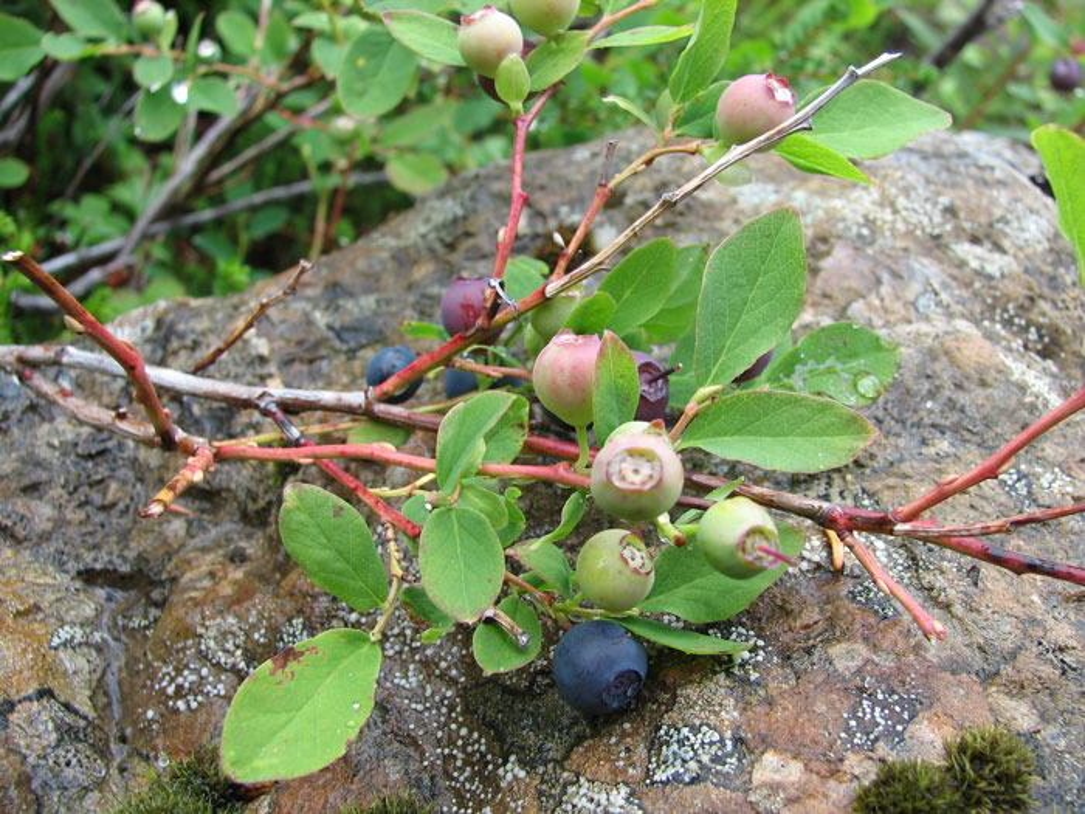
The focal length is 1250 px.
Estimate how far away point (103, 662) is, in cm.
15.7
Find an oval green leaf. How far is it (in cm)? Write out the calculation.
Position in the image: (301, 707)
Edge pixels: (227, 774), (374, 644)
Size in pixels = √((374 − 227)² + (774 − 644)²) = 196 px
True size ≈ 2.0 cm
Distance from the camera = focal length × true size ÷ size in pixels = 1250 × 2.0 ÷ 196 = 12.8 cm
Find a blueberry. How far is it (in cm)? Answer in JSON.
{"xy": [599, 667], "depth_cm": 13.1}
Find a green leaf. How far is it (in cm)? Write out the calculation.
Position in the image: (780, 431)
Edge pixels: (688, 427), (874, 434)
Size in pixels = √((874 − 688)² + (434 − 427)²) = 186 px
True size ≈ 2.0 cm
Distance from the camera = focal length × true size ÷ size in pixels = 1250 × 2.0 ÷ 186 = 13.4 cm
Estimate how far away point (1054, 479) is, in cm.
16.0
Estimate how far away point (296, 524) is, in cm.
13.4
